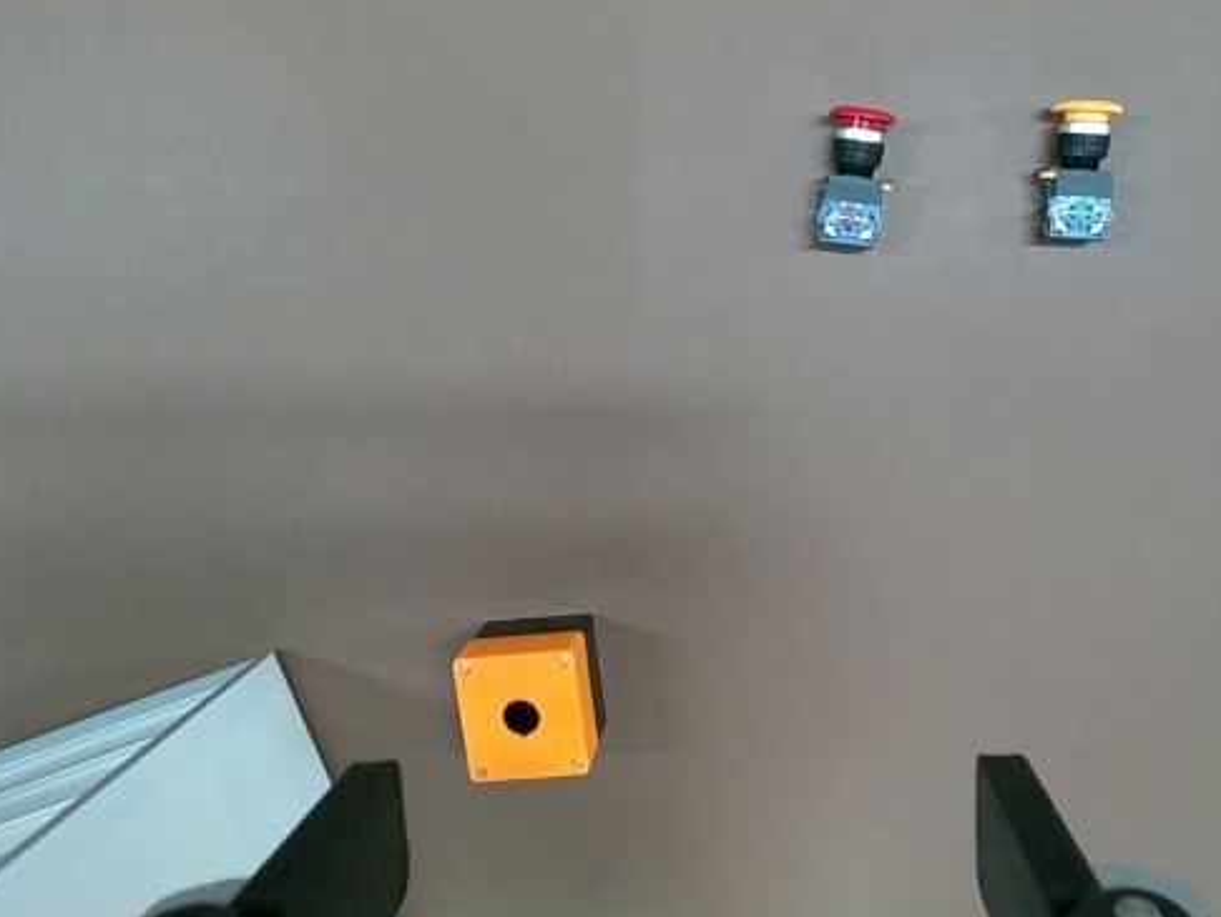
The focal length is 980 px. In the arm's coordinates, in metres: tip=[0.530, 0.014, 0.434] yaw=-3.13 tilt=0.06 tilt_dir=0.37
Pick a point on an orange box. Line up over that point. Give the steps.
Orange box: at (528, 682)
Spot straight below the gripper: (767, 420)
Error right in the picture: about -0.140 m
Error up in the picture: about -0.144 m
Picture right, in the arm's axes = (cos(yaw), sin(yaw)) = (cos(-3.13), sin(-3.13)) = (-1.000, -0.012)
Picture up, in the arm's axes = (-sin(yaw), cos(yaw)) = (0.012, -1.000)
Move = error right * picture right + error up * picture up = -0.140 * (-1.000, -0.012) + (-0.144) * (0.012, -1.000) = (0.138, 0.146) m
Target = tip + move = (0.530, 0.014) + (0.138, 0.146) = (0.668, 0.160) m
Distance to move = sqrt(0.138^2 + 0.146^2) = 0.201 m
Lined up to begin with (within 0.02 m)? 0.201 >= 0.02, so no
